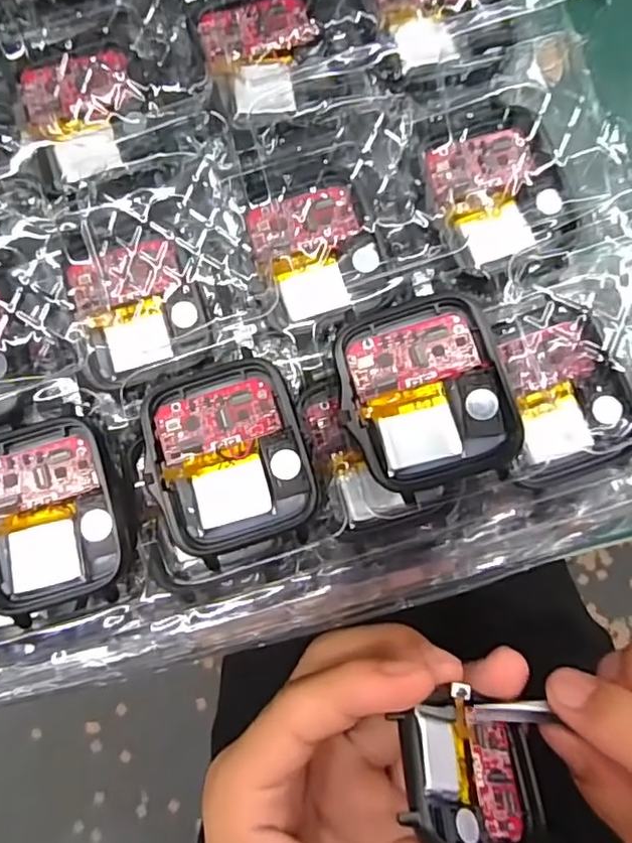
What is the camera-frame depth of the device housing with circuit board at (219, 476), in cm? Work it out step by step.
Opposite edges: (163, 383), (218, 568)
True size across the line of sight ≈ 4.8 cm
Apparent size = √((218 - 163)² + (568 - 383)²) = 193 px
Focal length ≈ 570 px
Depth = focal length · true size / apparent size = 570 · 4.8 / 193 = 14.2 cm
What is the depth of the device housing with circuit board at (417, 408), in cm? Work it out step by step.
Opposite edges: (394, 307), (450, 483)
True size across the line of sight ≈ 4.4 cm
Apparent size = √((450 - 394)² + (483 - 307)²) = 185 px
Depth = focal length · true size / apparent size = 570 · 4.4 / 185 = 13.6 cm
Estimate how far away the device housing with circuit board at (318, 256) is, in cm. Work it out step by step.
Opposite edges: (299, 191), (336, 314)
True size across the line of sight ≈ 3.6 cm
Apparent size = √((336 - 299)² + (314 - 191)²) = 128 px
Depth = focal length · true size / apparent size = 570 · 3.6 / 128 = 16.0 cm
